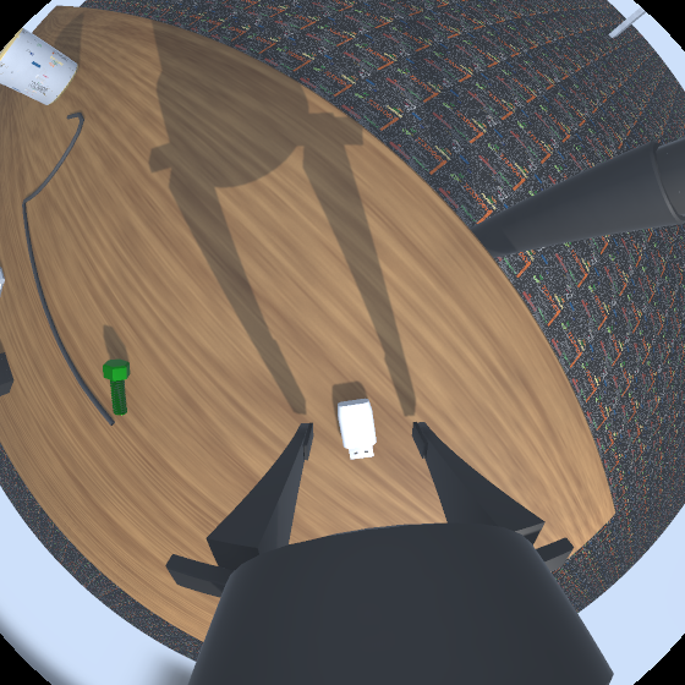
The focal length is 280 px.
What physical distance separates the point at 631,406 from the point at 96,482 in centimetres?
175.3

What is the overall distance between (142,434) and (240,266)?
150mm

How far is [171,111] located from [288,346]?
196 millimetres

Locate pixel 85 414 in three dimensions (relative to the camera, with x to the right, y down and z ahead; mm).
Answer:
(-230, 64, 168)

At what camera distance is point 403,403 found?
0.515ft

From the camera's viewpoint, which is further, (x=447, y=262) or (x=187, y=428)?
(x=187, y=428)

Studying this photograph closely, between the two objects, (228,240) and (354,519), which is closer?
(228,240)

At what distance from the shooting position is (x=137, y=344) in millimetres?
156

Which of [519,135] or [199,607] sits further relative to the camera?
[519,135]

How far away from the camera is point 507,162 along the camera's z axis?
66.4 centimetres

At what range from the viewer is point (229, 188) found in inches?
5.45

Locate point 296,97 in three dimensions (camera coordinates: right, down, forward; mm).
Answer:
(-29, -154, 127)

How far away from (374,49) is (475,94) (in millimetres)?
392

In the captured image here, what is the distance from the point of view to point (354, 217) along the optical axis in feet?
0.460

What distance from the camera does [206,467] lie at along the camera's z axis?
0.169 m

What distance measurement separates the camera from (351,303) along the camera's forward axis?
0.148m

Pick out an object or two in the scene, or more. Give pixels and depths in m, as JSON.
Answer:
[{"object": "plug", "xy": [357, 427], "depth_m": 0.152}, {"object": "bolt", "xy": [118, 377], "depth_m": 0.144}]

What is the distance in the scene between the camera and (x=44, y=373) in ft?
0.541
